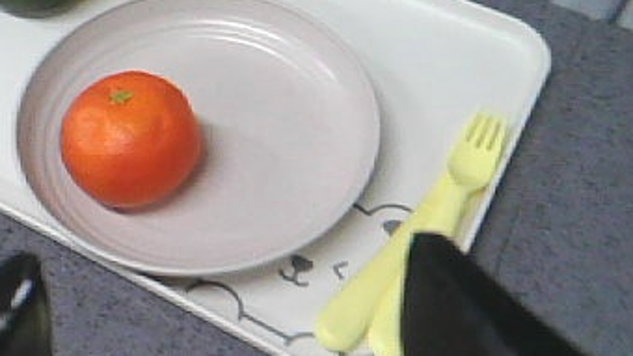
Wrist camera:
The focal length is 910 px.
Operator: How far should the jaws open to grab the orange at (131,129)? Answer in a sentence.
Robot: It measures about 6.9 cm.
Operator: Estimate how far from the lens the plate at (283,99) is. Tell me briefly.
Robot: Somewhere near 54.0 cm.
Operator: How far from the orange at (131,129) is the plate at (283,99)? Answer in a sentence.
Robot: That's roughly 12.2 cm.
